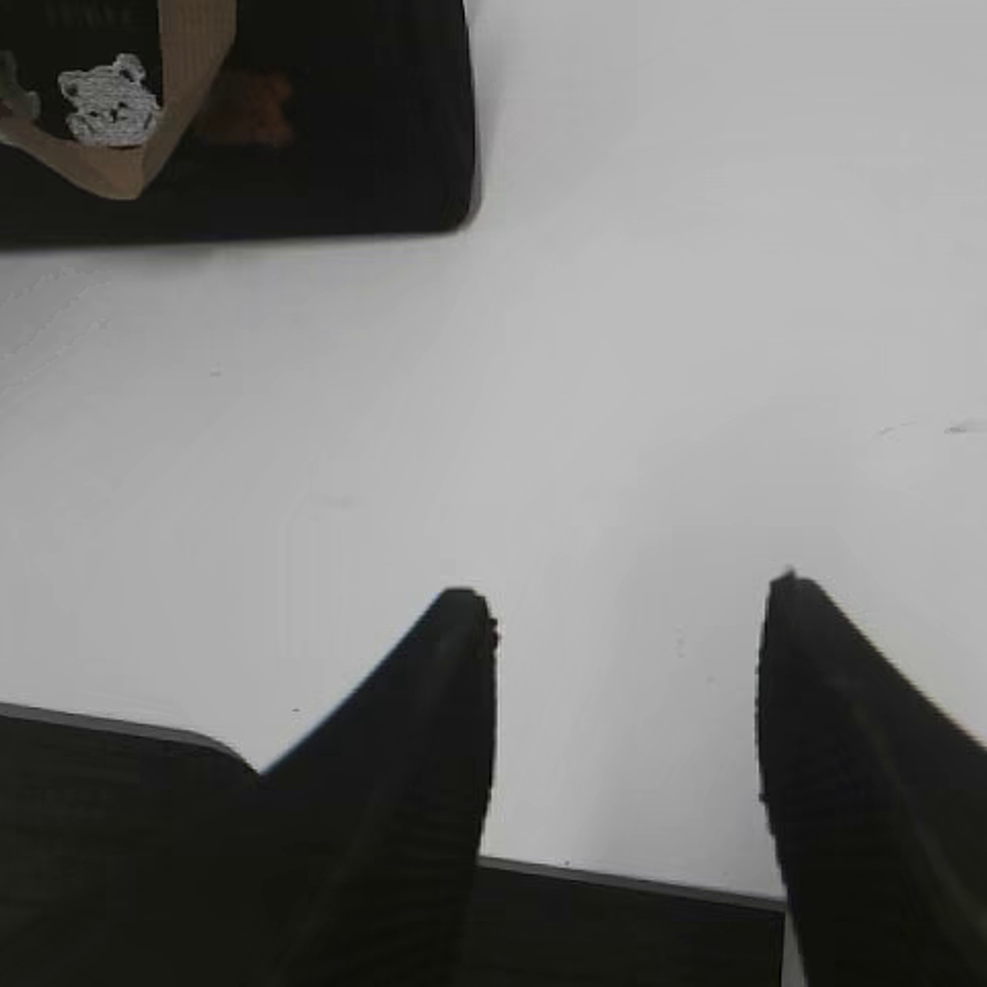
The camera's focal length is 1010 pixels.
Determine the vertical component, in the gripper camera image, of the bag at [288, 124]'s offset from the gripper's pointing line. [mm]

28mm up in the tool frame.

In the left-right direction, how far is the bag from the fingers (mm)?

Maybe 127mm left.

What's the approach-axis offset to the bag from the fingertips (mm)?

313mm.

